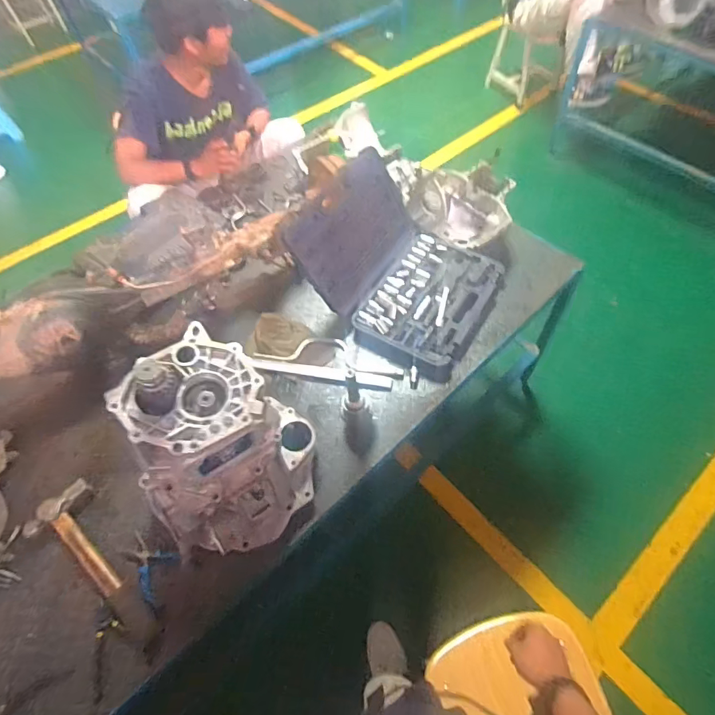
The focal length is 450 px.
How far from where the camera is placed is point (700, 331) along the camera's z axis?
1.86 metres

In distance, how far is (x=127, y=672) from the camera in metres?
0.77

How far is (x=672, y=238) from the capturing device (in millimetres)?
2051

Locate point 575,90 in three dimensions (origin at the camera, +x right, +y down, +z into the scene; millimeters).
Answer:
(1060, -1302, 2097)

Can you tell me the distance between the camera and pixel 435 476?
1.46 meters

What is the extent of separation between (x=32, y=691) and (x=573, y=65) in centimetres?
277.6

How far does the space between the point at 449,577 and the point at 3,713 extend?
1.12m

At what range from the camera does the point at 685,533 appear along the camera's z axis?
136.6cm

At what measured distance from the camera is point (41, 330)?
3.129 ft

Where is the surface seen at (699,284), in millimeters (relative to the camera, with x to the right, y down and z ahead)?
(1494, -318, 1883)

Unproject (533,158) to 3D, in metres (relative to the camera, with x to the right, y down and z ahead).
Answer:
(0.962, -1.090, 2.372)

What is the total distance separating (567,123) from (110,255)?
218.6 centimetres

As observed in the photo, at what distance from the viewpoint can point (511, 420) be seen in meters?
1.66

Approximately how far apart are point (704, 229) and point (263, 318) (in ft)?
6.67

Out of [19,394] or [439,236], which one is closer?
[19,394]

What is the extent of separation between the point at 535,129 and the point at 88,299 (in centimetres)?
233.4

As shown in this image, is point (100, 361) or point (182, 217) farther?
point (182, 217)

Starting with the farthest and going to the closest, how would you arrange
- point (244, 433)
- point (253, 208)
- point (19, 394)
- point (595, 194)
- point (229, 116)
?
point (595, 194), point (229, 116), point (253, 208), point (19, 394), point (244, 433)

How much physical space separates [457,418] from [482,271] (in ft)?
1.76

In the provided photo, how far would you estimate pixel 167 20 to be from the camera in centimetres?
116.9

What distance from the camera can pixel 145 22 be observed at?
117.0cm

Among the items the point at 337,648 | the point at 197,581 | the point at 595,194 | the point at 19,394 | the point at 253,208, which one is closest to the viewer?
the point at 197,581

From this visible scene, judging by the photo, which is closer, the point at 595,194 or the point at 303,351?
the point at 303,351
